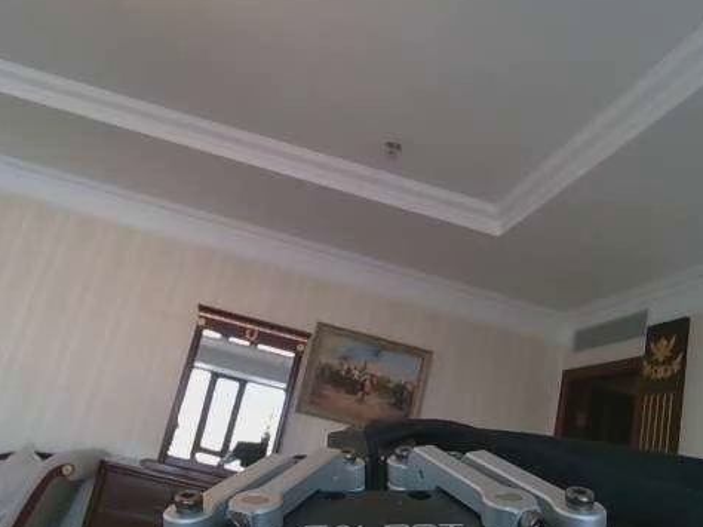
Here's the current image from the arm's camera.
- how far between the surface at 384,276 and the surface at 49,175
Measure in cm. Just the number.
= 229
- Tell me the distance between the camera and the surface at 224,315. Measure in cm. Just the number.
= 365
- Let me check the distance from the surface at 423,51 to the surface at 696,146. Measure in cm. Just the number.
= 103
- What's the straight distance from the surface at 156,275 over to the surface at 592,345? Measure in cm. Just the number.
= 286
